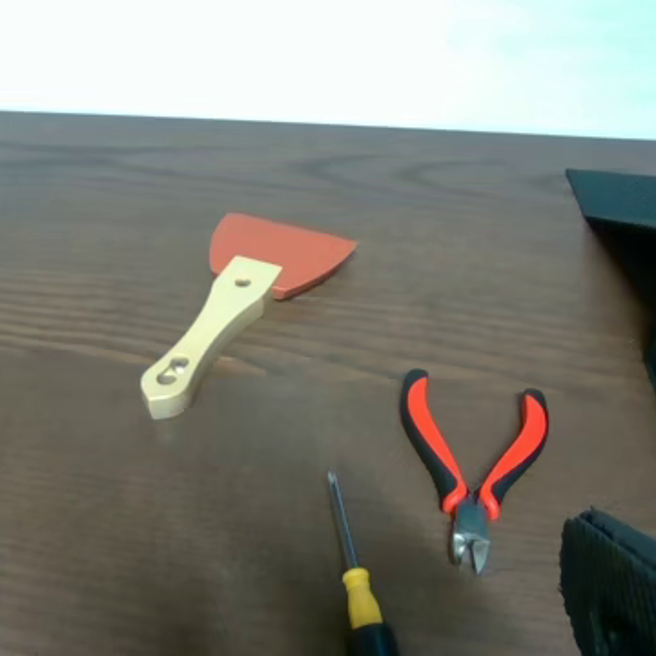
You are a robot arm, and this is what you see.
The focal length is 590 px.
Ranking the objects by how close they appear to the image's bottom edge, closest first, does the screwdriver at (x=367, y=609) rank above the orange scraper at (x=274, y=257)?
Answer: yes
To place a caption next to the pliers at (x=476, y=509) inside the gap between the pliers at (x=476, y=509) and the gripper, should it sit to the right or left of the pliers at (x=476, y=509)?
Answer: left
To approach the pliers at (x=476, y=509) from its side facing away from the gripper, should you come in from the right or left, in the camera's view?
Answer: right
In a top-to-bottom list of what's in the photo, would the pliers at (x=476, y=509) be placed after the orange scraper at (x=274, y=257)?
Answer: yes
